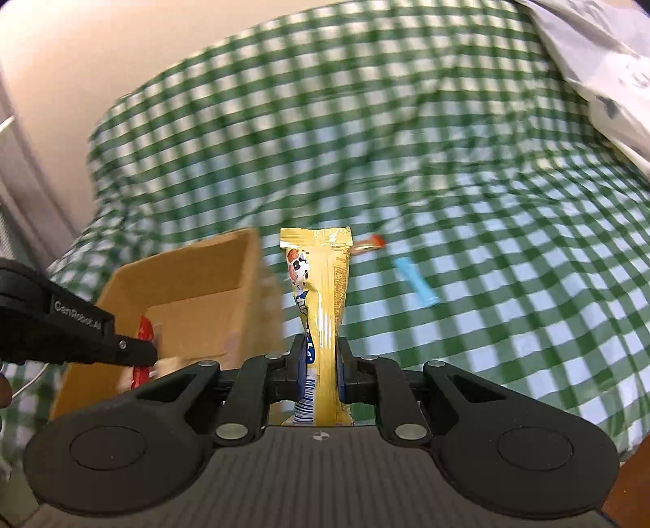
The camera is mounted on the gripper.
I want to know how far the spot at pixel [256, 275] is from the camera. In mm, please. 356 mm
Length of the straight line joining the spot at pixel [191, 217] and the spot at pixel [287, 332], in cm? 40.4 cm
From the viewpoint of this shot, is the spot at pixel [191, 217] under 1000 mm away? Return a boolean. true
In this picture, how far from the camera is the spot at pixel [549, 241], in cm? 37.4 cm
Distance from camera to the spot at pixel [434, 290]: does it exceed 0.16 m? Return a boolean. true
